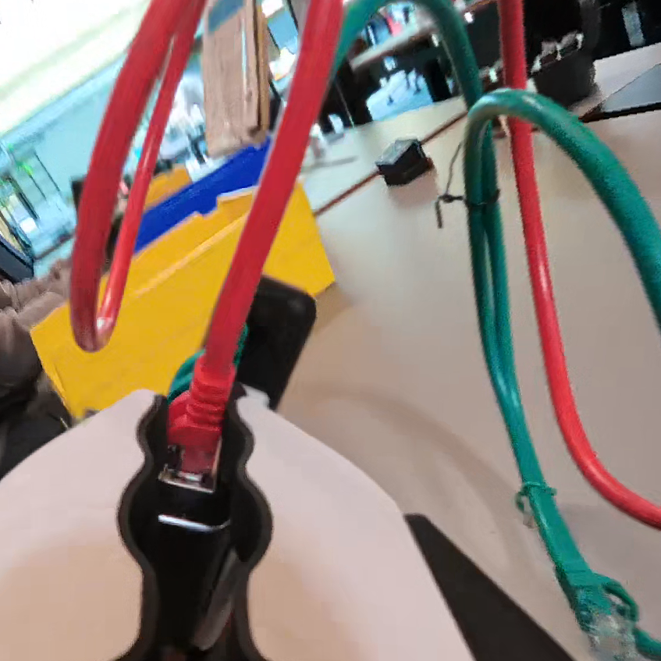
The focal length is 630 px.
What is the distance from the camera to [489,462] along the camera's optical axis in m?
0.32

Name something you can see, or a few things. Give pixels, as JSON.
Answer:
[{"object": "red ethernet cord", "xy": [268, 192]}]

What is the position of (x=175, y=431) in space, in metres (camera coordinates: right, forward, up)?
(-0.033, 0.126, -0.022)

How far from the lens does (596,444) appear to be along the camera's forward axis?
0.30 metres

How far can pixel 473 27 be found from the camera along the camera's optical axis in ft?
8.54

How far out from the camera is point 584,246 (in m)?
0.48

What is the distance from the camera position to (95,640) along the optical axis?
0.212 ft

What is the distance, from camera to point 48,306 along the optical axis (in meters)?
1.07

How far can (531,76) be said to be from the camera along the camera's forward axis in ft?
2.62

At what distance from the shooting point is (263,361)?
29.0 centimetres
